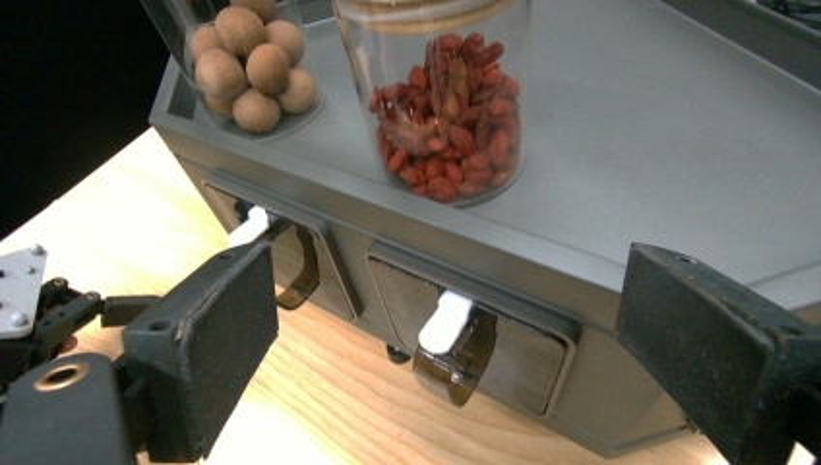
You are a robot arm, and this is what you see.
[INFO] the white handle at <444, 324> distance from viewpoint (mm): 152
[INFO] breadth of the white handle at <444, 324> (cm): 1.2
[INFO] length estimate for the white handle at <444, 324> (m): 0.024
